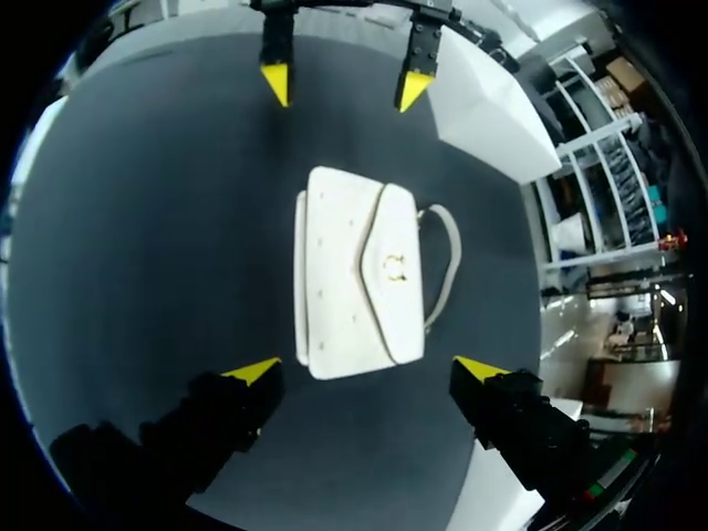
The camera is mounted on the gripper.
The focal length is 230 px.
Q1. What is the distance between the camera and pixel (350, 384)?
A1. I'd estimate 0.259 meters.

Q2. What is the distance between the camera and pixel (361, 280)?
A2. I'd estimate 0.220 meters.

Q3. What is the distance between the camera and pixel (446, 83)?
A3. I'd estimate 0.342 meters.

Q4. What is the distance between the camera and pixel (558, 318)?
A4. I'd estimate 2.223 meters.

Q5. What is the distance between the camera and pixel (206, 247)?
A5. I'd estimate 0.212 meters.

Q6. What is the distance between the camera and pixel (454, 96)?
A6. I'd estimate 0.330 meters.

